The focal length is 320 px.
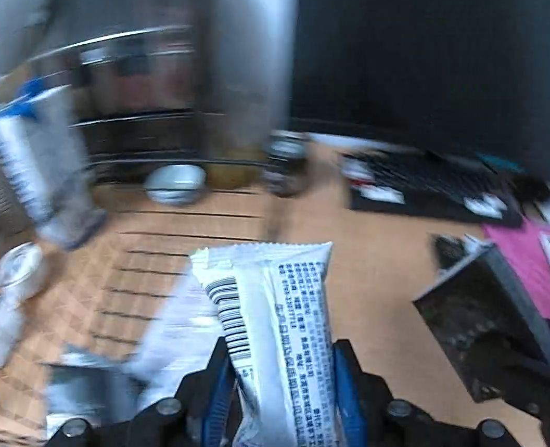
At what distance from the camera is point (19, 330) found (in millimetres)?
262

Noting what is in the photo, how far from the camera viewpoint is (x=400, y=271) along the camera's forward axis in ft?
1.15

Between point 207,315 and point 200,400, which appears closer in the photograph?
point 200,400

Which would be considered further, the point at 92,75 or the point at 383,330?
the point at 92,75

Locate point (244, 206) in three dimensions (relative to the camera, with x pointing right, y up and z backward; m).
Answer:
(-0.040, 0.023, -0.423)

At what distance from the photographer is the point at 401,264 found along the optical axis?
36.0 centimetres

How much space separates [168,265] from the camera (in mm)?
346

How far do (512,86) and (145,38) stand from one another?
0.43 m

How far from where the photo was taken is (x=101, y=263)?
0.34 metres

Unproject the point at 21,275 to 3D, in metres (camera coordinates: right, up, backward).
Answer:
(-0.296, -0.049, -0.283)

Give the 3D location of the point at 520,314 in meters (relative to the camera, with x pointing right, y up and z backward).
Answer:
(0.087, -0.029, -0.085)

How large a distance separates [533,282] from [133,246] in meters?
0.55

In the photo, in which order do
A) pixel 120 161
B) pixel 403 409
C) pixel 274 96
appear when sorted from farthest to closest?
pixel 274 96 → pixel 120 161 → pixel 403 409

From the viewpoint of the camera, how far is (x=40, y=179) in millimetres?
277

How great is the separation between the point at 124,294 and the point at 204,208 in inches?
6.17

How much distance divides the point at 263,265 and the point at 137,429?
0.228 feet

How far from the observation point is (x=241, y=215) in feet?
1.34

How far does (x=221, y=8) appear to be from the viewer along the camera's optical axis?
15.96 inches

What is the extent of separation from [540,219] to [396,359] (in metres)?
0.45

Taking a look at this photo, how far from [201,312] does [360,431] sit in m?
0.22

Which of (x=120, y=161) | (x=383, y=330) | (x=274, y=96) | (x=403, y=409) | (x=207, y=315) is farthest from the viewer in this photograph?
(x=274, y=96)

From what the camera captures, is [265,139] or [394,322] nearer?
[394,322]

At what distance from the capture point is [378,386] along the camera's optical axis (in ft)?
0.27
